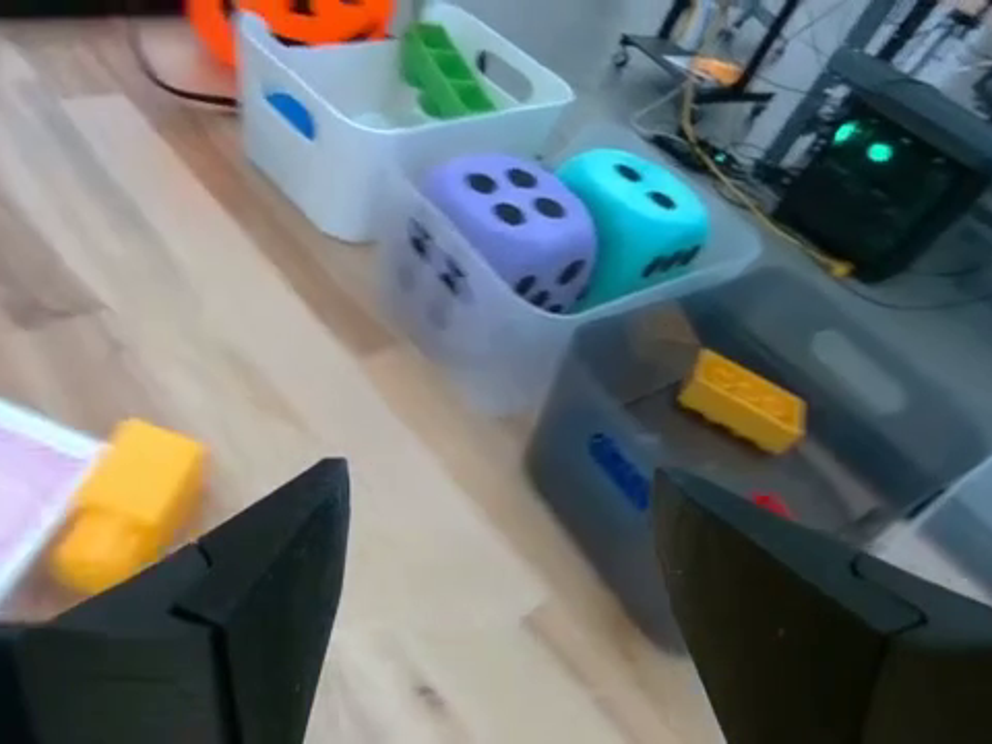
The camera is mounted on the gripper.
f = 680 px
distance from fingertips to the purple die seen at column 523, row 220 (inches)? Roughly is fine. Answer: Around 9 inches to the purple die seen at column 523, row 220.
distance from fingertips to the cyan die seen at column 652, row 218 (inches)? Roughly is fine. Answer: Around 11 inches to the cyan die seen at column 652, row 218.
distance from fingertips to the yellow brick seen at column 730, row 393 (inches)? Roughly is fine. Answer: Around 12 inches to the yellow brick seen at column 730, row 393.
